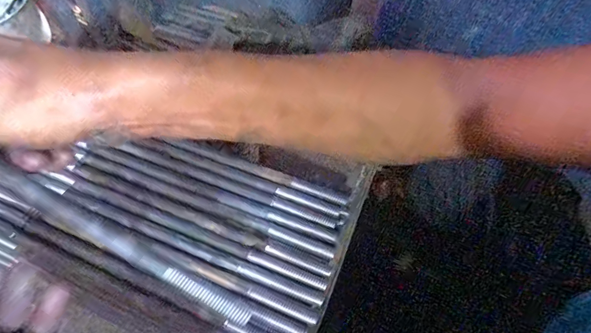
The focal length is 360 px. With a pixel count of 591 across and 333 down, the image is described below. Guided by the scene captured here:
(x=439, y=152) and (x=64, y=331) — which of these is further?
(x=439, y=152)

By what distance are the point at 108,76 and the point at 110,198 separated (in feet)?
0.542

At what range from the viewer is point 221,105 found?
0.220 meters

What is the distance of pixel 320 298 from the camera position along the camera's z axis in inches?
11.11

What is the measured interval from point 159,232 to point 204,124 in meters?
0.126

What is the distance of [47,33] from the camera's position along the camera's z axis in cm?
97.5

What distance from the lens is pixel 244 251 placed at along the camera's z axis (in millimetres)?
299

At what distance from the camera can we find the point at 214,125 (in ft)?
0.747

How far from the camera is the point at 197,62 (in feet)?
0.676

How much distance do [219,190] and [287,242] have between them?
7.7cm

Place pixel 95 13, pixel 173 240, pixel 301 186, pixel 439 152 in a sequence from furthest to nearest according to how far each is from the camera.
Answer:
pixel 95 13, pixel 301 186, pixel 173 240, pixel 439 152

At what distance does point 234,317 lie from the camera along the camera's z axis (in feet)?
0.722

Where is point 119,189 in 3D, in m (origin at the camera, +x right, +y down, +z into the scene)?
(-0.158, 0.021, 0.323)

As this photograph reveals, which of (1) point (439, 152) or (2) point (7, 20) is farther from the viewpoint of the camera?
(2) point (7, 20)

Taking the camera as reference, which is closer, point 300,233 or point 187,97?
point 187,97

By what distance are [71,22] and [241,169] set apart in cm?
81.6

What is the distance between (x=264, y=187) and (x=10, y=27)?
3.018 feet

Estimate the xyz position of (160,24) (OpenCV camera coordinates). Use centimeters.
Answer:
(-28.9, -30.3, 77.6)

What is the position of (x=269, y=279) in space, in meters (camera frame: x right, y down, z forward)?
(-0.021, 0.090, 0.288)

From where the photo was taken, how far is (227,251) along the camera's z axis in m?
0.298

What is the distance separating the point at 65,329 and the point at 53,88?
0.136m

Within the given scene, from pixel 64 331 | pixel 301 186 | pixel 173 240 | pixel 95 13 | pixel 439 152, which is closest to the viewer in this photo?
pixel 64 331

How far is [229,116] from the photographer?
22.6 centimetres
